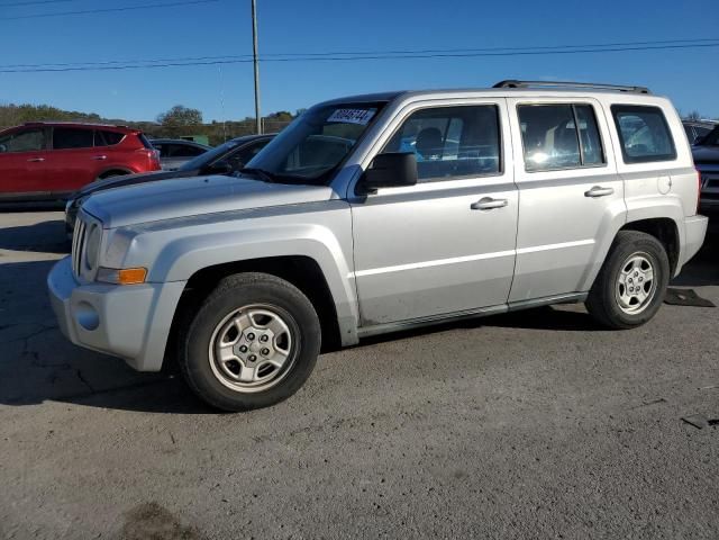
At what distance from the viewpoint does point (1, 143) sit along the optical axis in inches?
473

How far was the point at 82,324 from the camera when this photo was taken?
3393 mm

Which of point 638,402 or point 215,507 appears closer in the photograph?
point 215,507

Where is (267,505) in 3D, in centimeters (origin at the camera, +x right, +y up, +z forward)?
(-41, -104, 276)

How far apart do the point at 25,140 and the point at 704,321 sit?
1195cm

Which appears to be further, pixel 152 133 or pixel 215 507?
pixel 152 133

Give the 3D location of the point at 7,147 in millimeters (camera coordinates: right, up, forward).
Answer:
(-6808, 2356, 12055)

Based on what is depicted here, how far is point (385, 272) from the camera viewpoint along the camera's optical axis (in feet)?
12.8

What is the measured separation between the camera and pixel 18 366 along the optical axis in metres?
4.33

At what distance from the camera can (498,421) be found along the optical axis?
353cm

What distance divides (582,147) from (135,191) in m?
3.21

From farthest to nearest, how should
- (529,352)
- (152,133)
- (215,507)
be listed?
(152,133)
(529,352)
(215,507)

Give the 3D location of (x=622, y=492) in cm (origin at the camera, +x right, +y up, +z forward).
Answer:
(119, -101, 283)

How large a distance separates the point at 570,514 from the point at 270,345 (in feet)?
5.99

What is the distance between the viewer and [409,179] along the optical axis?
3.72 metres

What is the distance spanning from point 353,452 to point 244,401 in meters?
0.77

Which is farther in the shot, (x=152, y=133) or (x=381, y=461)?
(x=152, y=133)

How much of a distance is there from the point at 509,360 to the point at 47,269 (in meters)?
5.50

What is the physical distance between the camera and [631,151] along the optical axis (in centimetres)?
488

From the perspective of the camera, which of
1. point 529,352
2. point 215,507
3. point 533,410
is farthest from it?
point 529,352

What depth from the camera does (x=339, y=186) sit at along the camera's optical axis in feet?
12.5

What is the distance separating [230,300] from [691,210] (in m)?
3.93

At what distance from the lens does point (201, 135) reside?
38.4 metres
